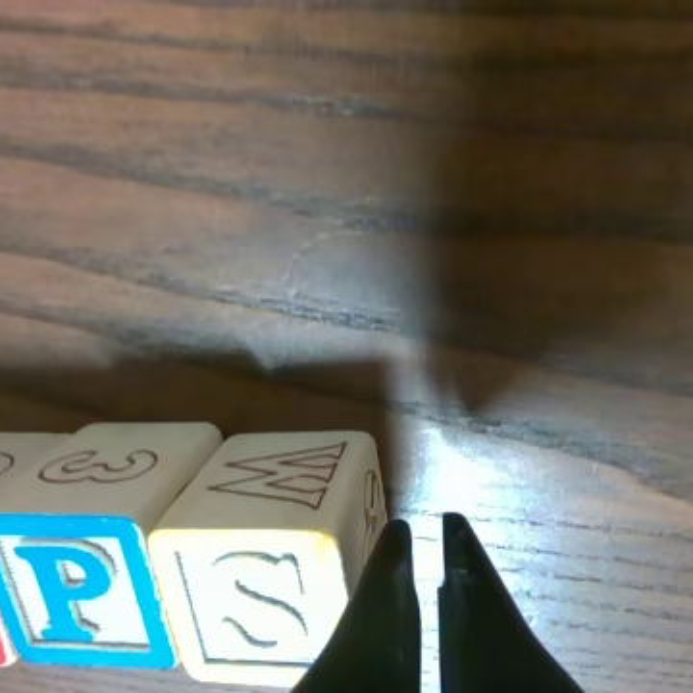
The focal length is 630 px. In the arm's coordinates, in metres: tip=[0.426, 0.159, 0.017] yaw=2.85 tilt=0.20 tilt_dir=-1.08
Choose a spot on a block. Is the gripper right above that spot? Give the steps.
Block: at (264, 538)
Spot straight below the gripper: (427, 491)
Error right in the image ~ -0.020 m
Error up in the image ~ 0.008 m (as if seen from straight overhead; perspective puts the point's pixel below the landing spot)
Image right, in the arm's axes = (cos(yaw), sin(yaw)) = (cos(2.85), sin(2.85)) = (-0.958, 0.287)
Image up, in the arm's axes = (-sin(yaw), cos(yaw)) = (-0.287, -0.958)
Move = error right * image right + error up * image up = -0.020 * (-0.958, 0.287) + 0.008 * (-0.287, -0.958) = (0.017, -0.013) m
Goal = tip + move = (0.426, 0.159) + (0.017, -0.013) = (0.443, 0.146) m
Distance to move = sqrt(0.017**2 + (-0.013)**2) = 0.021 m
Lined up (within 0.02 m)? 0.021 >= 0.02, so no
